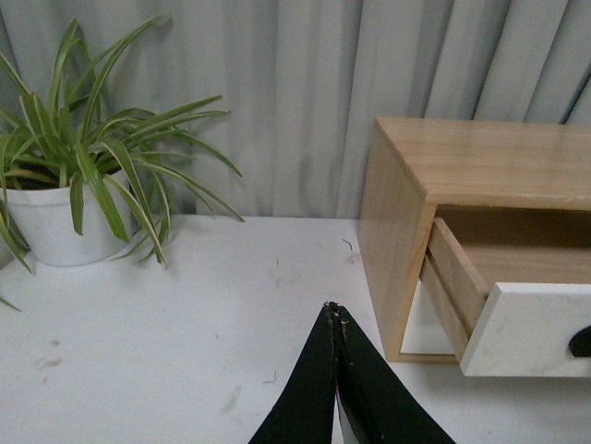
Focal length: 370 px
What's the distance to the point at 248,203 from the camera position in centimeters? Digits only. 68.5
Which one's further back, the plants @ 88,176 or the point at 490,114? point at 490,114
What's the camera's distance to the point at 518,113 in centimeters? Digits only. 55.1
i need the depth for the point at 352,118
Measure in centimeters. Digits only. 57.3
